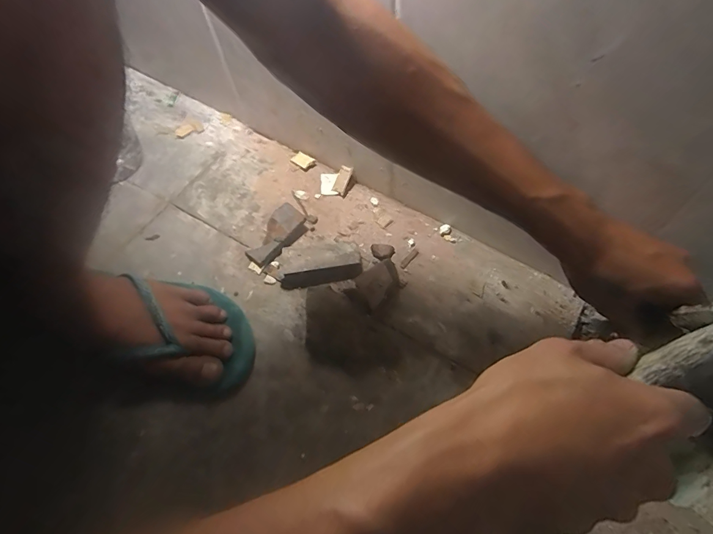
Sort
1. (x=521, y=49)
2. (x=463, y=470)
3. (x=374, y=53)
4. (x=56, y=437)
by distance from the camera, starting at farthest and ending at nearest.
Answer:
(x=56, y=437) > (x=521, y=49) > (x=374, y=53) > (x=463, y=470)

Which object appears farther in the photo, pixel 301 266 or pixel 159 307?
pixel 301 266

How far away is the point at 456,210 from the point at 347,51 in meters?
0.25

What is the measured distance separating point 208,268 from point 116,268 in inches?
4.51

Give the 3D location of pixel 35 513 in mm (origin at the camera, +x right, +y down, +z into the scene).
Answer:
(-279, 215, 351)

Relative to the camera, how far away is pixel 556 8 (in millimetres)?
259

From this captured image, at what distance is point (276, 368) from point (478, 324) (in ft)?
0.71

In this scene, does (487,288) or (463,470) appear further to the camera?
(487,288)

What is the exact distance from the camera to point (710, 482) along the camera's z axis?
1.231 feet

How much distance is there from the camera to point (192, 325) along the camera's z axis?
41.3cm

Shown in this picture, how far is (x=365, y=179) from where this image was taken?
0.52m

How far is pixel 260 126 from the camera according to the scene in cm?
58.4

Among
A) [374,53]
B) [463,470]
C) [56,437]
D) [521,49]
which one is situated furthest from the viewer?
[56,437]

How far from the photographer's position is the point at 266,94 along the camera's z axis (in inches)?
20.14

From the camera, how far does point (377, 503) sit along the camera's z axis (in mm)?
143

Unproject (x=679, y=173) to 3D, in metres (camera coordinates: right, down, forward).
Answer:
(0.228, -0.066, 0.285)

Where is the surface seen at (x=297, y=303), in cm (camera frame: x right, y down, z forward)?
(-6.6, 4.2, 45.2)

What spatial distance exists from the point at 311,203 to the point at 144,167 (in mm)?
249

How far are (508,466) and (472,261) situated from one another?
0.33 metres

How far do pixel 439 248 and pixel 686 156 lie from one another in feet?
0.81

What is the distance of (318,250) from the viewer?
46.3cm

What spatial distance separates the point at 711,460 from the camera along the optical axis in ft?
1.27

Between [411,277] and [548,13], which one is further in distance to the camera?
[411,277]
